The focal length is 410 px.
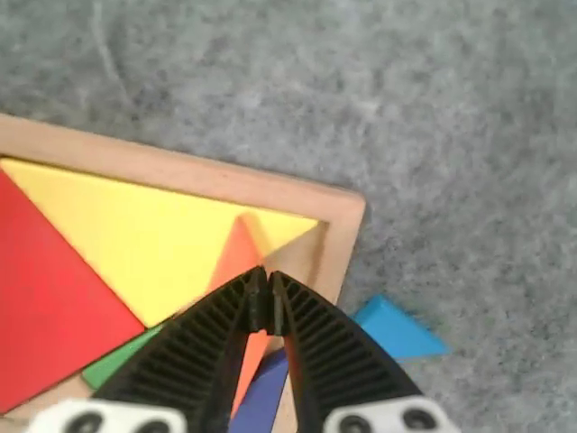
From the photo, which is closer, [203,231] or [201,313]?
[201,313]

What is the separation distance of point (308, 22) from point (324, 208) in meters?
0.060

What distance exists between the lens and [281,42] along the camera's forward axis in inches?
5.14

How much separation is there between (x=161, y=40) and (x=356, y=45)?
62mm

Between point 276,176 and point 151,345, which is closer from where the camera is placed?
point 151,345

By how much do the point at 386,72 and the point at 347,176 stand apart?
0.036 m

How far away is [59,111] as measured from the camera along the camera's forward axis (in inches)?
5.27

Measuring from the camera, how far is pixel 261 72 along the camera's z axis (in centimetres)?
13.3

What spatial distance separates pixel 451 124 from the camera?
0.138m

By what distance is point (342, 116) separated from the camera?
137 millimetres

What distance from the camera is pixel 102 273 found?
0.471ft

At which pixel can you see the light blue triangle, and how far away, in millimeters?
(397,329), 151 millimeters

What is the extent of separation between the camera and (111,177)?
0.135 m

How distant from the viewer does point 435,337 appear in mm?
156

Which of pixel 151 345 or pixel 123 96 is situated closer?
pixel 151 345

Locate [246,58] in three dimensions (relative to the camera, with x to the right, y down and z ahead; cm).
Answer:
(-1.6, -5.1, 13.1)

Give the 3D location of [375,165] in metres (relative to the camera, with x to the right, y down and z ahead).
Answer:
(0.027, -0.018, 0.141)

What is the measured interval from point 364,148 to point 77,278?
0.110 m
